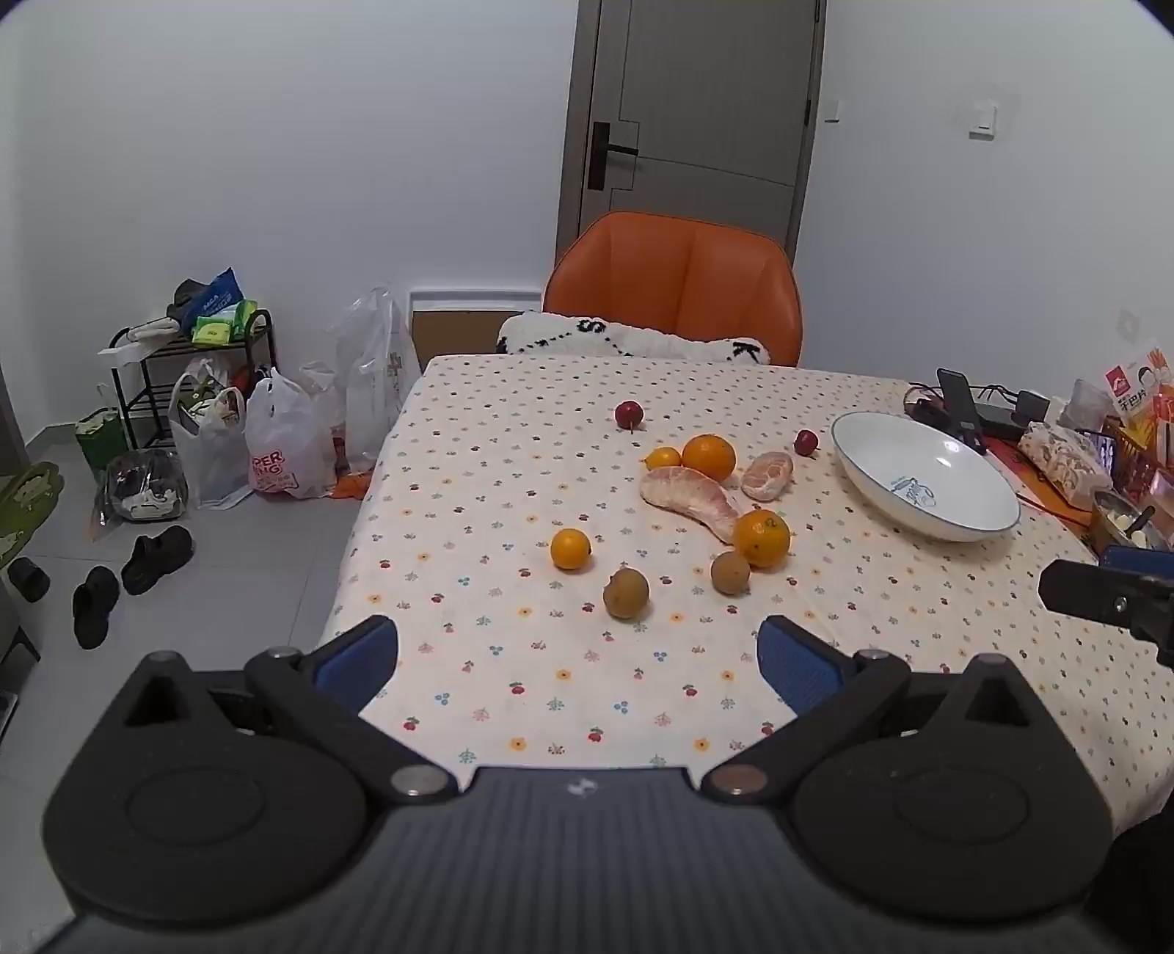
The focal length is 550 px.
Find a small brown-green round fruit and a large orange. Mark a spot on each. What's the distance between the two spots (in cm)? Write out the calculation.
Small brown-green round fruit: at (625, 594), depth: about 30.4 cm
Large orange: at (711, 455), depth: about 42.4 cm
Offset across the image: about 11.7 cm
Depth offset = 42.4 - 30.4 = 12.0 cm
Distance = sqrt(offset across the image^2 + depth offset^2) = sqrt(11.7^2 + 12.0^2) = 16.8 cm
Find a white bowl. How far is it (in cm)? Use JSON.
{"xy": [939, 488], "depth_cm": 46.8}
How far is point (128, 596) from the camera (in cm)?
111.8
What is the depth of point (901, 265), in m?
1.272
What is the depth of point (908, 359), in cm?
129.9
